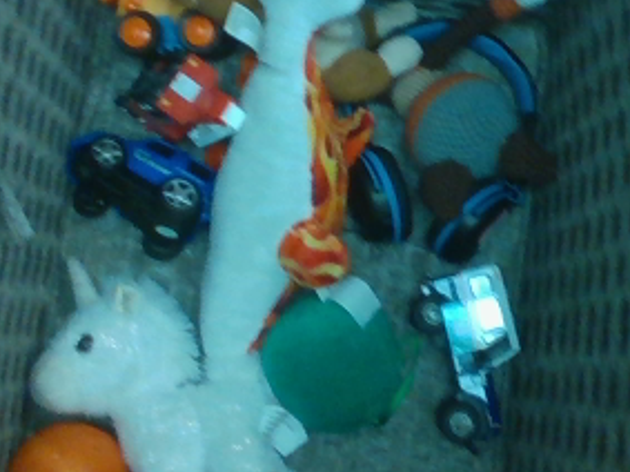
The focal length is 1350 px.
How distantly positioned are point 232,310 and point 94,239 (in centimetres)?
11.0

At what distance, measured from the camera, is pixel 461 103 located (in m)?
0.757

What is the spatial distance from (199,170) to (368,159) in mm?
92

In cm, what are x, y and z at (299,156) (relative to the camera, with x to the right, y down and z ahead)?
(-0.8, -4.0, 68.8)

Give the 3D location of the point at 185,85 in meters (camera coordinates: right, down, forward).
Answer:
(-0.067, -0.078, 0.707)

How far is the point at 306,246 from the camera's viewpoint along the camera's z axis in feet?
2.262

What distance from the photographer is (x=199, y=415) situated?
72.2 centimetres

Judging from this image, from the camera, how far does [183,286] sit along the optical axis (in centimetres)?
76.9

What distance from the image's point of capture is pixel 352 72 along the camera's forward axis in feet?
2.393

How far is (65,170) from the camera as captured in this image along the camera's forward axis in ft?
2.458

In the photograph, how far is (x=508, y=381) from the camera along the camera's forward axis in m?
0.770

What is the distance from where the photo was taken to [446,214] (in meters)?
0.754

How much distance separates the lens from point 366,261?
0.775 m

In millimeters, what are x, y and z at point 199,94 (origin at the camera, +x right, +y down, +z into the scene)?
(-60, -74, 706)
